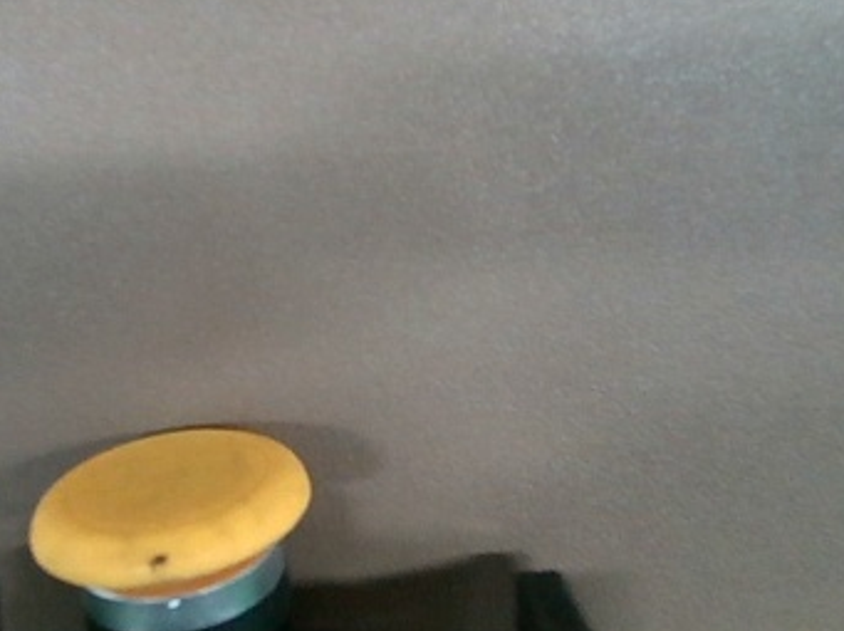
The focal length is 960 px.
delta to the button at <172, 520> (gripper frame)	0.010 meters left, 0.026 meters up and 0.029 meters back
